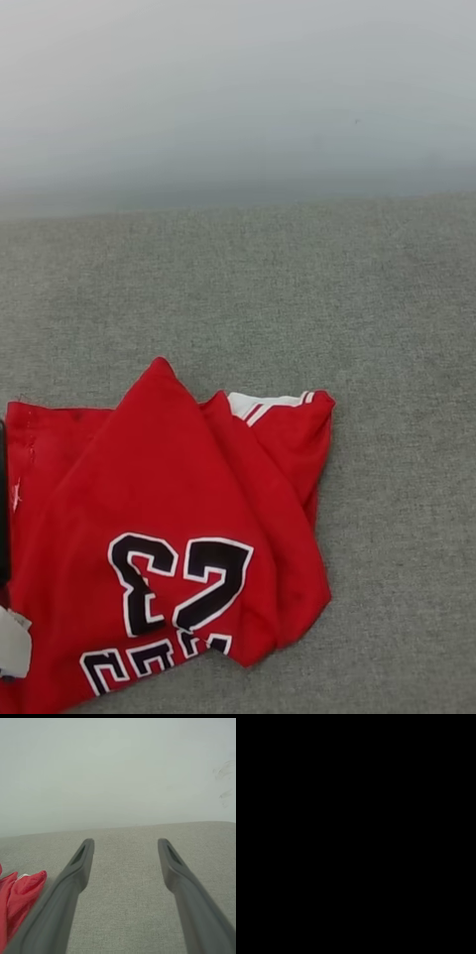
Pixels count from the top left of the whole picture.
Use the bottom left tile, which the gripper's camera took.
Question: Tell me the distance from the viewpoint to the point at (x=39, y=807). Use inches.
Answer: 26.7

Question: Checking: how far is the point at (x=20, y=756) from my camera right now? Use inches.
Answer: 22.8

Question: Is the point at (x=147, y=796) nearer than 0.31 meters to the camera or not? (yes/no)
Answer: no

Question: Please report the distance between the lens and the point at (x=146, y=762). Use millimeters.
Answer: 556

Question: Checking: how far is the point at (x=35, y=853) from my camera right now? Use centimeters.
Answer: 41.8

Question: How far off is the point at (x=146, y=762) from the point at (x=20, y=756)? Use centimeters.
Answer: 45.5

